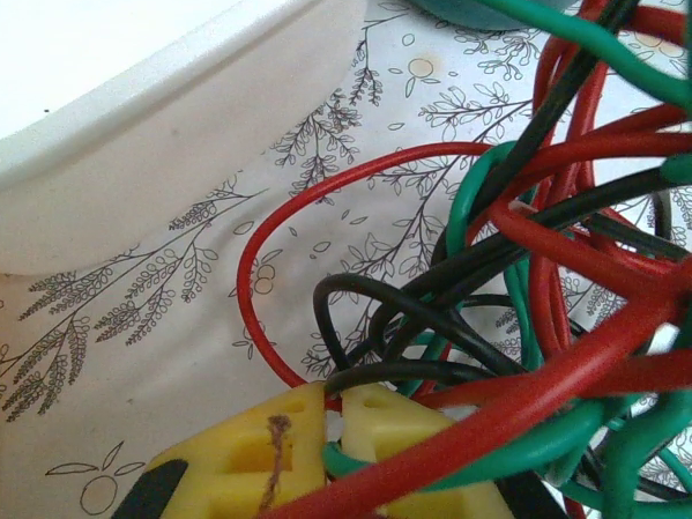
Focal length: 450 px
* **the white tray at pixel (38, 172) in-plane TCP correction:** Left by 4.7 cm and up by 5.1 cm.
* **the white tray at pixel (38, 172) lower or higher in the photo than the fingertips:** Higher.
